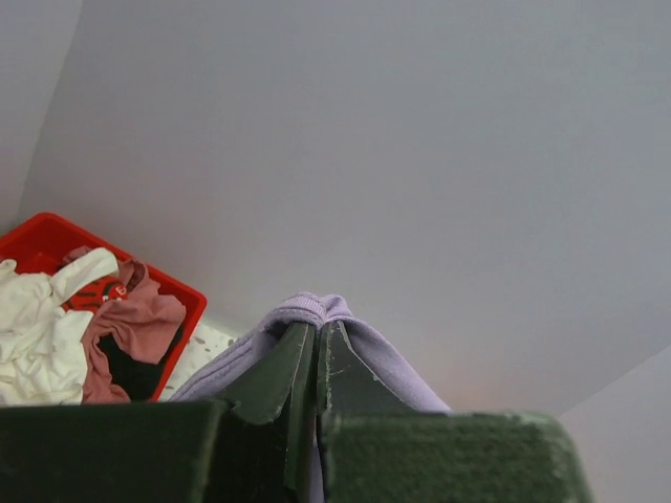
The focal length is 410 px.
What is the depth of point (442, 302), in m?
0.775
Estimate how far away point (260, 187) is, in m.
0.644
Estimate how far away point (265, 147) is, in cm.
60.8
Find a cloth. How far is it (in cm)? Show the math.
Position in the image: (143, 322)
Endpoints: (91, 321), (161, 356)
Span in the image = sqrt((161 - 91)^2 + (356 - 321)^2) = 78 px
Physical span: about 10.0 cm
Distance = focal length * physical span / span in the image = 410 * 10.0 / 78 = 52.6 cm
